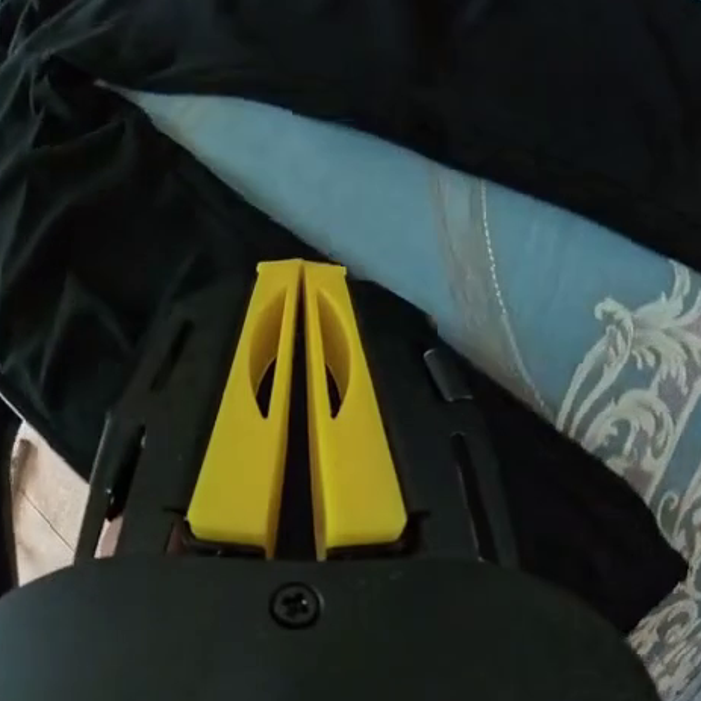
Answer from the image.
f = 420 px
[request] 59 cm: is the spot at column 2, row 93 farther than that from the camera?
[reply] no
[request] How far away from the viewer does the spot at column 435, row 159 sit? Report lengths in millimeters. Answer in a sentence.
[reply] The depth of the spot at column 435, row 159 is 214 mm.
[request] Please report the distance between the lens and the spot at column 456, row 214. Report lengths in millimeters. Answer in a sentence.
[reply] In camera coordinates, the spot at column 456, row 214 has a depth of 215 mm.
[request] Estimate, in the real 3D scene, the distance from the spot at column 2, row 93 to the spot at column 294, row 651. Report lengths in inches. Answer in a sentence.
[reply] The spot at column 2, row 93 and the spot at column 294, row 651 are 19.3 in apart.
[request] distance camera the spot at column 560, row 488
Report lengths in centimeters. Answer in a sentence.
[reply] Relative to the camera, the spot at column 560, row 488 sits at a depth of 19.3 cm.
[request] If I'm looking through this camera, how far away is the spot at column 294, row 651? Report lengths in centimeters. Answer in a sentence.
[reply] The spot at column 294, row 651 lies at roughly 4.6 cm from the camera.
